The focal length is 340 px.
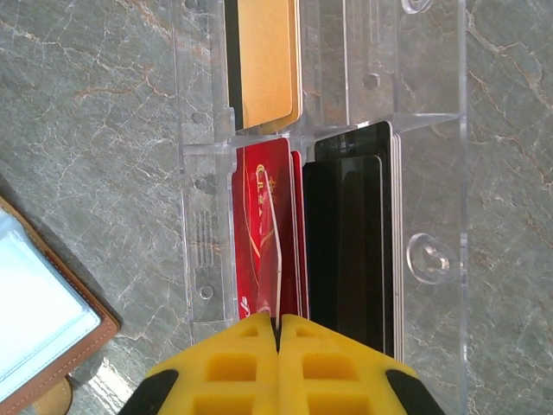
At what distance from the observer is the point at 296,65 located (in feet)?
0.37

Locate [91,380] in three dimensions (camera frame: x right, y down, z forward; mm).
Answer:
(-106, 99, 188)

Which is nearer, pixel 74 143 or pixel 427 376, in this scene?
pixel 74 143

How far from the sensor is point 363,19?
0.646ft

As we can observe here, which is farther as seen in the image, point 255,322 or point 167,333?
point 167,333

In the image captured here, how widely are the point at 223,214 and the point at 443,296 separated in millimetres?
149

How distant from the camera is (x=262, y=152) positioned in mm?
124

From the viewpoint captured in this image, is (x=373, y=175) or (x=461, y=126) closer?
(x=373, y=175)

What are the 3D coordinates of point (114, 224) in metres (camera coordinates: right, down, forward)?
(-0.091, 0.011, 0.185)

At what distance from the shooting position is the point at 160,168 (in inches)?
7.35

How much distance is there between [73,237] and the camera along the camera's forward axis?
7.20 inches

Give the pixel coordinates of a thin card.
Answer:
(276, 234)

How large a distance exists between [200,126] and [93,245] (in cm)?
8.8

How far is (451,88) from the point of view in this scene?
0.21 meters

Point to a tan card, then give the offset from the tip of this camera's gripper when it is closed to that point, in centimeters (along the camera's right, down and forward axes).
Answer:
(267, 61), offset (-0.5, -8.8, 3.1)

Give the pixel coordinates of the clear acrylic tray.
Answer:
(432, 173)

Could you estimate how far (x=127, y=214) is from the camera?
0.19 m

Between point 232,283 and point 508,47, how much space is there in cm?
22.5

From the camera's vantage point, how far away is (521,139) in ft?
0.71

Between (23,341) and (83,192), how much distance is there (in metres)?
0.08
